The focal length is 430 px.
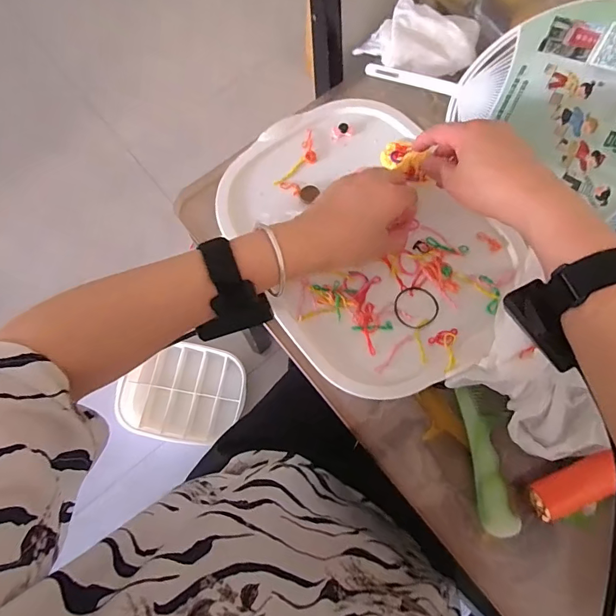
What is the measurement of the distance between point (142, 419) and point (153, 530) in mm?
871

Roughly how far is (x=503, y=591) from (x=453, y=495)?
0.291 ft

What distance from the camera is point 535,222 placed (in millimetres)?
296

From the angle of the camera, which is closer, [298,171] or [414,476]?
[414,476]

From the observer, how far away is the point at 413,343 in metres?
0.401

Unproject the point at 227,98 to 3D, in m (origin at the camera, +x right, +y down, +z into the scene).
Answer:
(-0.298, -0.780, 1.583)

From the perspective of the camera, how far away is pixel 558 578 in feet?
1.228

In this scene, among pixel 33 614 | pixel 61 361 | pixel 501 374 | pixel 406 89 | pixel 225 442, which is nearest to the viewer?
pixel 33 614

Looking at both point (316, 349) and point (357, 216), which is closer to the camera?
point (357, 216)

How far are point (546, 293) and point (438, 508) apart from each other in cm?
22.0

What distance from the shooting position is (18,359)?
266 mm

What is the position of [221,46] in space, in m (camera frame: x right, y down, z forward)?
(-0.304, -0.918, 1.494)

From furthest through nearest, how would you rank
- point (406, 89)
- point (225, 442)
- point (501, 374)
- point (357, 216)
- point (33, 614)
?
1. point (225, 442)
2. point (406, 89)
3. point (501, 374)
4. point (357, 216)
5. point (33, 614)

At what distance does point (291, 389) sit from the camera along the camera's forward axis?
1.997ft

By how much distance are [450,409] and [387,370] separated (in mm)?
71

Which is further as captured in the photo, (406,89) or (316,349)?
(406,89)

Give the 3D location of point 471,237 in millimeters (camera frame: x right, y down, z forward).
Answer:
(164, -70, 425)

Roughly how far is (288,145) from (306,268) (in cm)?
19.1

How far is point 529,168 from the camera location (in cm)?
30.1

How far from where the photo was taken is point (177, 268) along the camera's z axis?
1.028 ft

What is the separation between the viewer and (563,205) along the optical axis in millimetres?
285

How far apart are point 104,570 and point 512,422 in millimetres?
336

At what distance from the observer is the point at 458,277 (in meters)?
0.415
